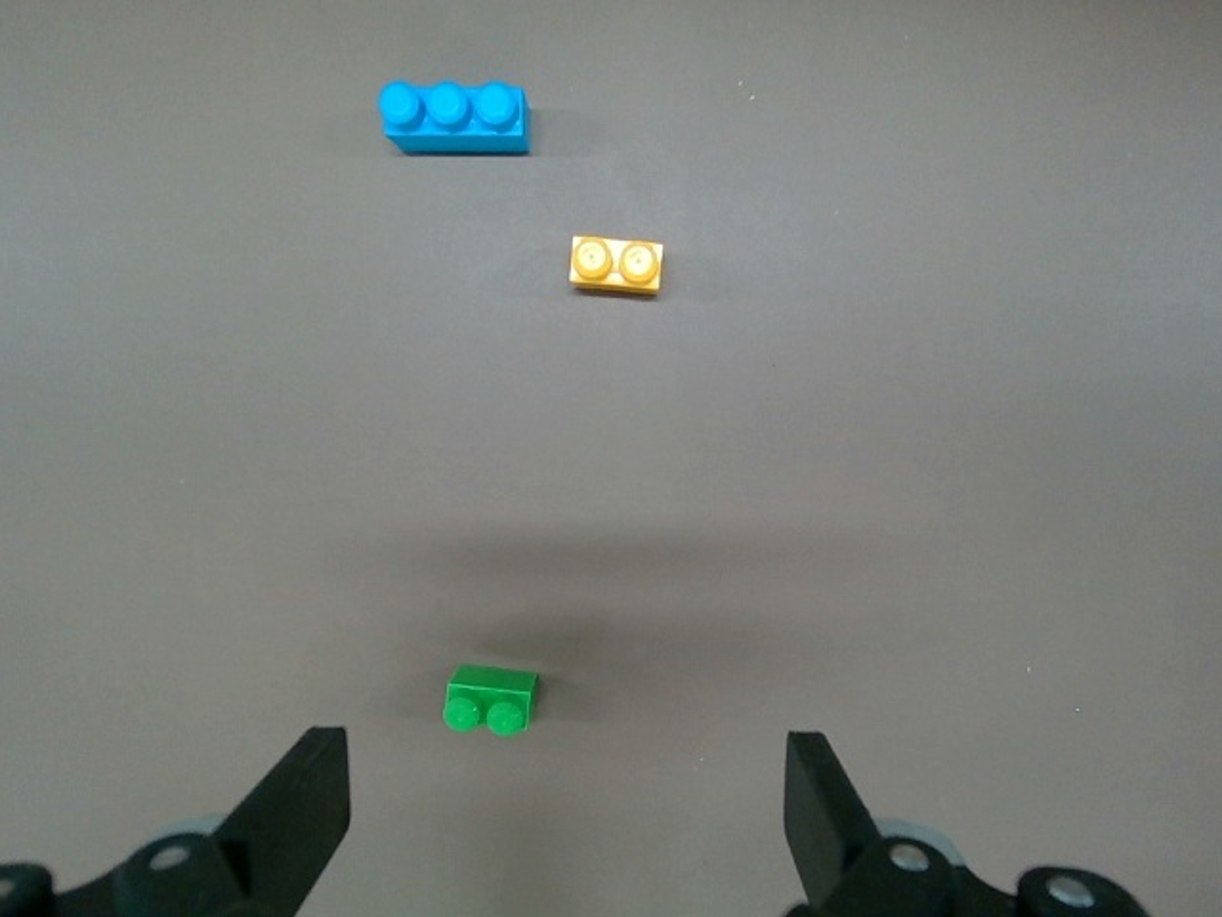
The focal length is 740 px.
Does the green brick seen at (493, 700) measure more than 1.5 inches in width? yes
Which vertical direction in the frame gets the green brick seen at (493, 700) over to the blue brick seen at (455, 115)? up
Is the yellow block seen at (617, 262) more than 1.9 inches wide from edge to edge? no
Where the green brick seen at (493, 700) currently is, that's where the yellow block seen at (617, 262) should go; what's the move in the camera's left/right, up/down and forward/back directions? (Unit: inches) 3.6 inches left, 12.2 inches down and 1.8 inches forward
